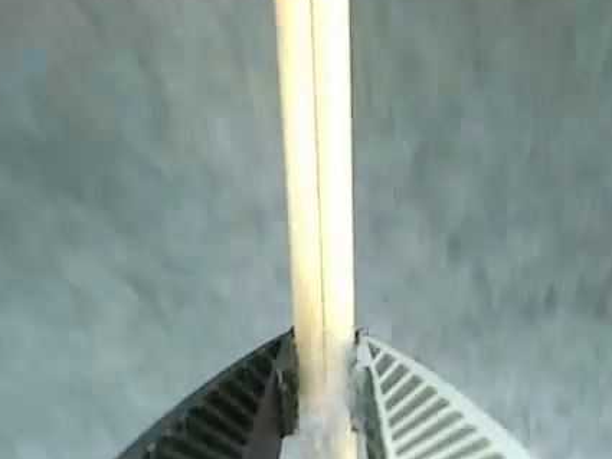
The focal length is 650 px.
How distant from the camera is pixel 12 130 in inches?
9.34

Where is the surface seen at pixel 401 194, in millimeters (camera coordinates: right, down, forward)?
(31, -11, 214)

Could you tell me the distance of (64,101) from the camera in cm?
23.4

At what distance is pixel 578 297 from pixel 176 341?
135 millimetres

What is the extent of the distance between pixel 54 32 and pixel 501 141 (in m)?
0.157

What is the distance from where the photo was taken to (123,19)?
0.230 m

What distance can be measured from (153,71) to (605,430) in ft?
0.625

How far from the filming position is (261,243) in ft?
0.727

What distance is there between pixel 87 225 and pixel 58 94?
0.046m

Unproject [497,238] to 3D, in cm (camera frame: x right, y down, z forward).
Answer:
(6.2, 0.3, 20.8)

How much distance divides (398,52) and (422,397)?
13.6 cm

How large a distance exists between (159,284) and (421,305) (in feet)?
0.296

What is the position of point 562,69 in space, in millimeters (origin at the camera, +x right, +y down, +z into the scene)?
(81, -51, 205)

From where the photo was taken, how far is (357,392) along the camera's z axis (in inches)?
4.93

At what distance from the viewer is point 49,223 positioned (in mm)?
235

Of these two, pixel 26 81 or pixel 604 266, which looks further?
pixel 26 81

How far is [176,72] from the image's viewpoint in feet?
0.744

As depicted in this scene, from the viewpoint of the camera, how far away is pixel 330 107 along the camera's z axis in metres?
0.113

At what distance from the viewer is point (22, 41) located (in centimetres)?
23.6
